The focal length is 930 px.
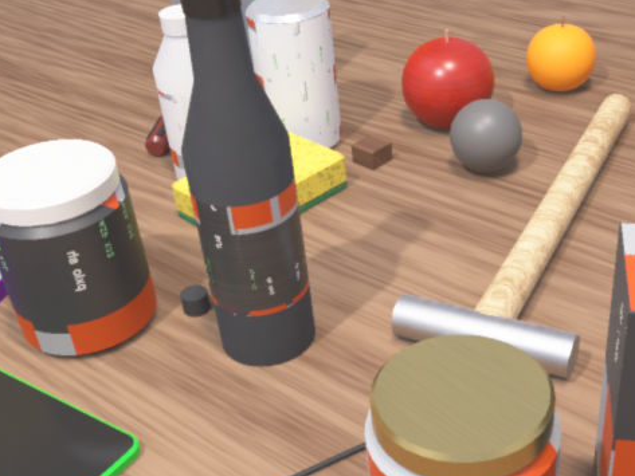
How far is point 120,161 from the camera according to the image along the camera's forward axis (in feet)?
2.68

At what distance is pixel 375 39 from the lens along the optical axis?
99.3cm

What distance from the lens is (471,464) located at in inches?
12.94

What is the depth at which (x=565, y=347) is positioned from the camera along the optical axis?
52.0 cm

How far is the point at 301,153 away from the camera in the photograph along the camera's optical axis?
2.407ft

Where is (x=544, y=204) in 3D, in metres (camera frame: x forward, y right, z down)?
(0.649, 0.159, -0.024)

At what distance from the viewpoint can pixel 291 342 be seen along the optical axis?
1.863 ft

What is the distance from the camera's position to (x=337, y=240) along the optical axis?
0.68 meters

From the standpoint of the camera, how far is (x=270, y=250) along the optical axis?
0.53m

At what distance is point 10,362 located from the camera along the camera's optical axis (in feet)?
1.97

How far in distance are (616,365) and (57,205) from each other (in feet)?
1.07

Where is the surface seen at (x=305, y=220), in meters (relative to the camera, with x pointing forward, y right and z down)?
(0.708, -0.009, -0.013)

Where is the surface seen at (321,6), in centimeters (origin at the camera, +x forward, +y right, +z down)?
(73.8, 0.4, -18.0)
